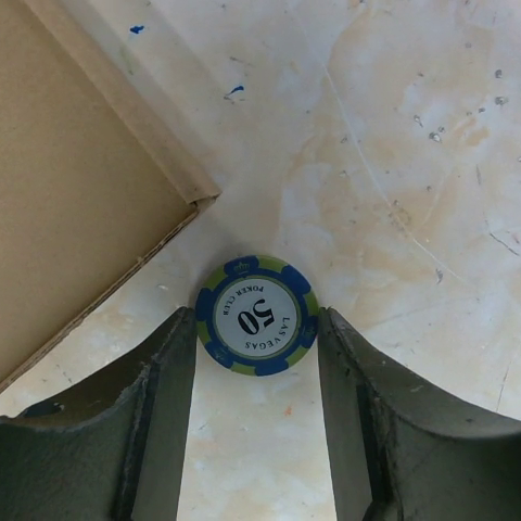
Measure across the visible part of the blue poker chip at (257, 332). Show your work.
True size ≈ 3.8 cm
Opposite edges: (257, 255), (257, 375)
Size in the image = 375 - 255 = 120 px
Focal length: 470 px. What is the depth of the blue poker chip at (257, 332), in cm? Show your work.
Depth = focal length · true size / size in the image = 470 · 3.8 / 120 = 14.9 cm
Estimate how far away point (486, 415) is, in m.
0.071
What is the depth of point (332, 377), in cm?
11.3
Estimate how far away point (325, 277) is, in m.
0.150
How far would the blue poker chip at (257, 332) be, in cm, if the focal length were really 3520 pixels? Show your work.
Depth = focal length · true size / size in the image = 3520 · 3.8 / 120 = 111.5 cm
